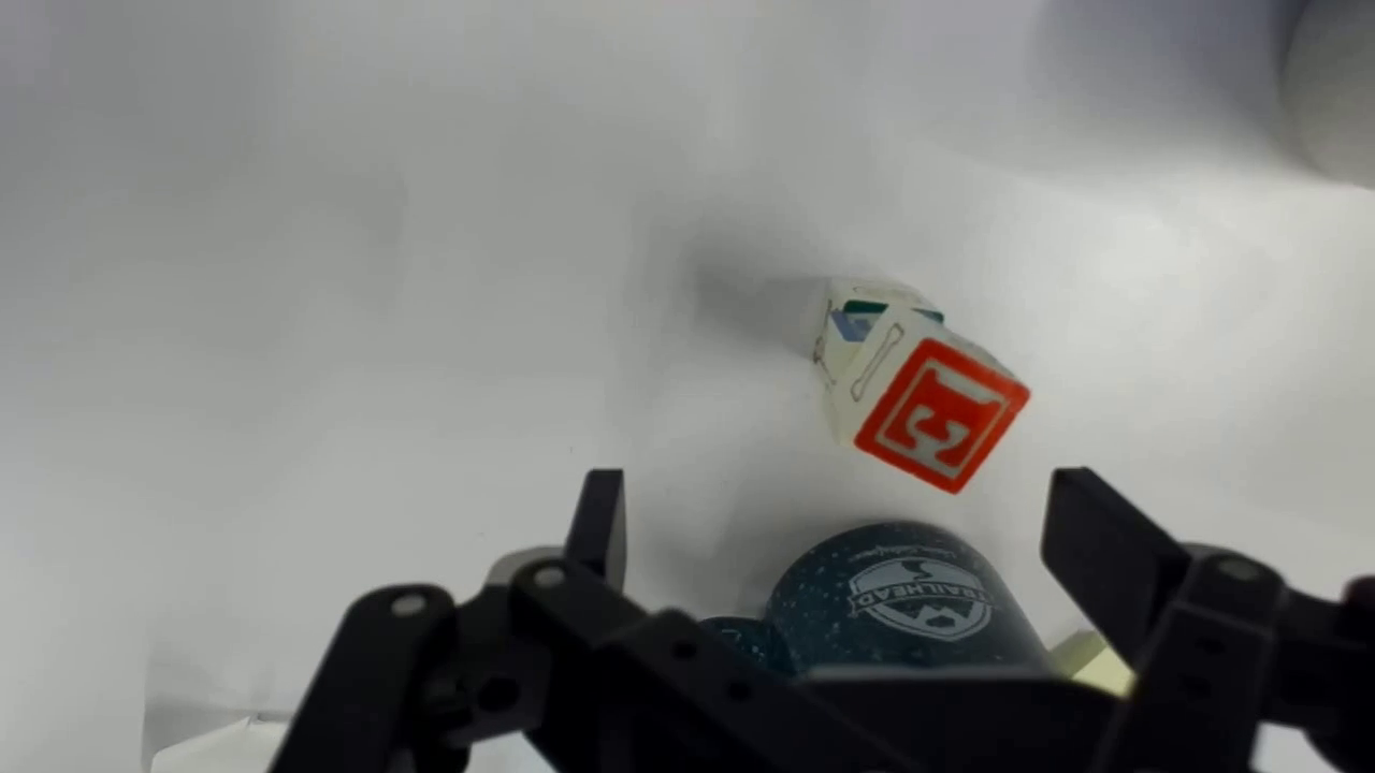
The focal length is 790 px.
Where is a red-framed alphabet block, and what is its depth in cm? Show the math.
Pixel: (939, 412)
Opposite edges: (851, 355), (992, 449)
Size in the image = √((992 − 851)² + (449 − 355)²) = 169 px
Real size ≈ 4.0 cm
Distance = focal length × real size ÷ size in the image = 790 × 4.0 ÷ 169 = 18.7 cm
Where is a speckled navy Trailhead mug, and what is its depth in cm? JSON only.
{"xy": [924, 600], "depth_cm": 24.4}
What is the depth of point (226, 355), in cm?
26.5
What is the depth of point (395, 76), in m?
0.233
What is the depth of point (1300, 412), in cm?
27.9
